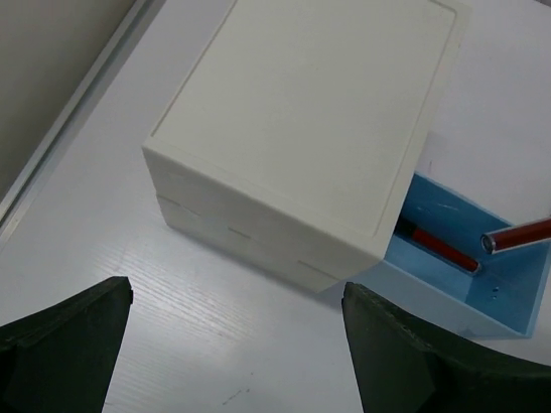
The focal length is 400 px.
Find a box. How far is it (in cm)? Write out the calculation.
Location: (310, 121)
Opposite edges: (187, 77), (417, 158)
Span in the image = sqrt((417 - 187)^2 + (158 - 77)^2) = 244 px
Real span: about 16.3 cm
Depth = focal length * real span / span in the image = 400 * 16.3 / 244 = 26.7 cm
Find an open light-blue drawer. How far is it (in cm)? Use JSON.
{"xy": [492, 292], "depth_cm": 30.2}
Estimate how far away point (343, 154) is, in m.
0.261
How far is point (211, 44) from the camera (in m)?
0.271
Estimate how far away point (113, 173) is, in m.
0.410
